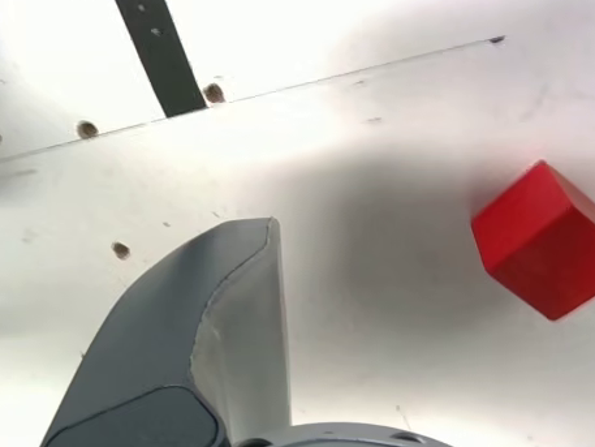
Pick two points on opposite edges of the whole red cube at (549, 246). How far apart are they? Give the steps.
True span: about 5.3 cm
Opposite edges: (503, 193), (592, 295)
Span in pixels = sqrt((592 - 503)^2 + (295 - 193)^2) = 135 px
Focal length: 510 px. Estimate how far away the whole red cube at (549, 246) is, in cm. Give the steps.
Depth = focal length * true span / span in pixels = 510 * 5.3 / 135 = 20.0 cm
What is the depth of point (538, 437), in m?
0.312
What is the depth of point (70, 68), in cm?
21.7
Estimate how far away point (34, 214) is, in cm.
26.8
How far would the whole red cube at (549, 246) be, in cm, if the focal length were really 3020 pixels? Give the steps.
Depth = focal length * true span / span in pixels = 3020 * 5.3 / 135 = 118.6 cm
